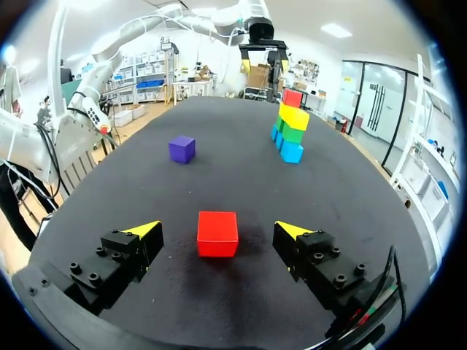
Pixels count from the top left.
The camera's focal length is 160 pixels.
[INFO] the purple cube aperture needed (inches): 1.6
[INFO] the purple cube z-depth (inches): 8.5
